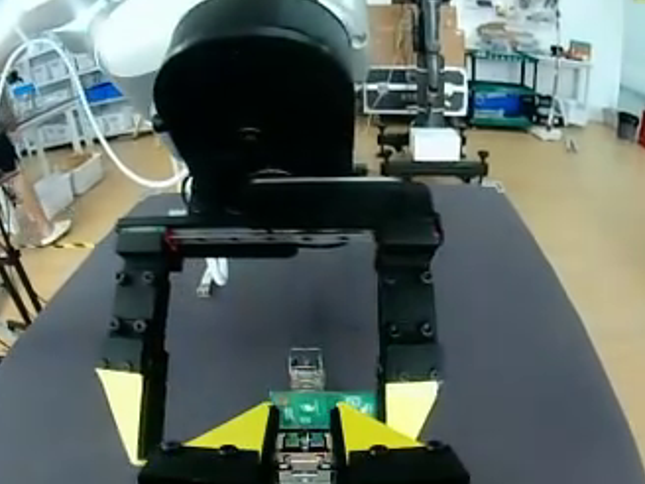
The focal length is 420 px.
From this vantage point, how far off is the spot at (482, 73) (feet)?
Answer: 11.5
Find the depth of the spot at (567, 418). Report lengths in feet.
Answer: 1.0
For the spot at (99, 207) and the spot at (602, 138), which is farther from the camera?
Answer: spot at (602, 138)
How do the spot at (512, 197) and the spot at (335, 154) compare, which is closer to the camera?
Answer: spot at (335, 154)
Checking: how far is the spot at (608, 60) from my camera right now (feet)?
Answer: 10.9
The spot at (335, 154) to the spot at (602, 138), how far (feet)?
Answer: 13.9
